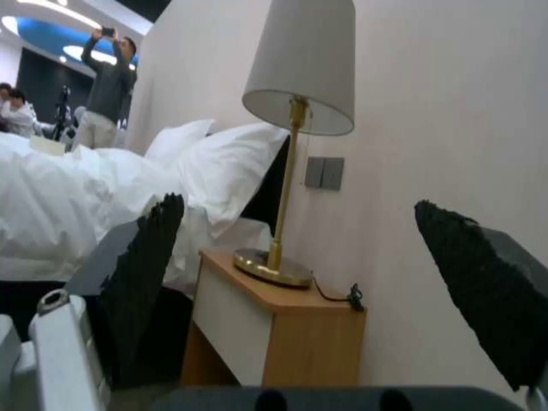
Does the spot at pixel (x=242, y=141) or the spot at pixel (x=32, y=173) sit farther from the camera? spot at pixel (x=242, y=141)
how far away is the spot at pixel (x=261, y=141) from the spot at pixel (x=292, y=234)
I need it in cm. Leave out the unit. 31.1
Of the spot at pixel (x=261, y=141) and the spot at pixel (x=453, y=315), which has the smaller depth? spot at pixel (x=453, y=315)
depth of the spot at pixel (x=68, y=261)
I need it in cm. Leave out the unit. 64.3
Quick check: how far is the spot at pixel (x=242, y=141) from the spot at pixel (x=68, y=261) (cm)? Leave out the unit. 66.5
